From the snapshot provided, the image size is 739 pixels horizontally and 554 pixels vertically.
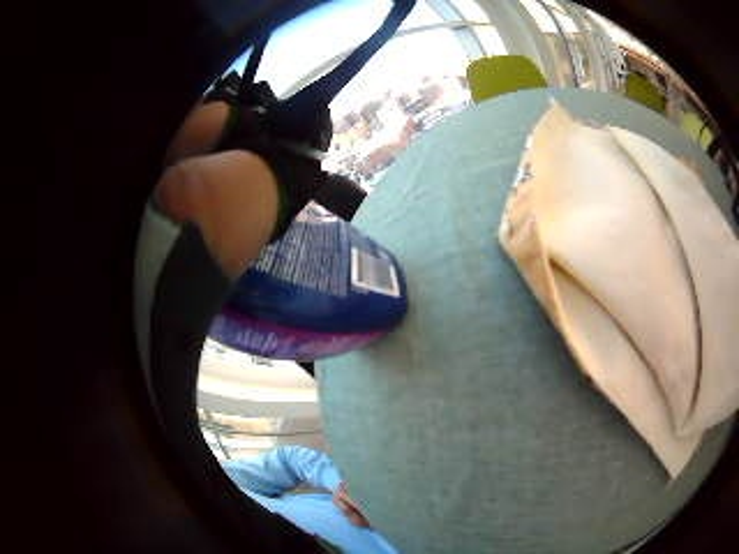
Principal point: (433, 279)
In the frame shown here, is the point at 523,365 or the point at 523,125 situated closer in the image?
the point at 523,365

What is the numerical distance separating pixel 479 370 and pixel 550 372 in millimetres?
44

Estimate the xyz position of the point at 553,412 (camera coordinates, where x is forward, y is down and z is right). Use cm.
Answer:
(7.6, 7.6, 6.9)

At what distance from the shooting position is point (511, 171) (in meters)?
0.15

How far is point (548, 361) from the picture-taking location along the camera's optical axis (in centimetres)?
8.9

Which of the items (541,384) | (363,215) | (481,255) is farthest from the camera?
(363,215)

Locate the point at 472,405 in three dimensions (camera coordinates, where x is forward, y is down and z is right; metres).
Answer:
(0.100, 0.078, 0.024)

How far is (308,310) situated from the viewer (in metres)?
0.09

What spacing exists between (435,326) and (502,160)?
177mm

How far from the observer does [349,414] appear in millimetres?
145

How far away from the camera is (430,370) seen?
123 mm

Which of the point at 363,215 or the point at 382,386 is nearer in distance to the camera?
the point at 382,386

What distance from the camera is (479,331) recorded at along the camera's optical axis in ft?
0.38

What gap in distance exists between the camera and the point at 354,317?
110 mm

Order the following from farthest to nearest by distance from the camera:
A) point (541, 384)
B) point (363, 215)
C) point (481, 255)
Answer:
point (363, 215)
point (481, 255)
point (541, 384)

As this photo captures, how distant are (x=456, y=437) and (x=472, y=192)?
0.655 ft

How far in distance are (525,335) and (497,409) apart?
1.90 inches

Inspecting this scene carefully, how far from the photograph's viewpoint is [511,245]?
0.11 m

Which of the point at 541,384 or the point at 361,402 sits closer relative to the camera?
the point at 541,384

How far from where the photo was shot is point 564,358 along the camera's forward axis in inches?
3.32

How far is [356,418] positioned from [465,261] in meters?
0.17

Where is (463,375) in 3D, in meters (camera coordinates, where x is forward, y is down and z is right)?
(0.111, 0.061, 0.019)

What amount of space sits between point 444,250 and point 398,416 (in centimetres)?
14.0
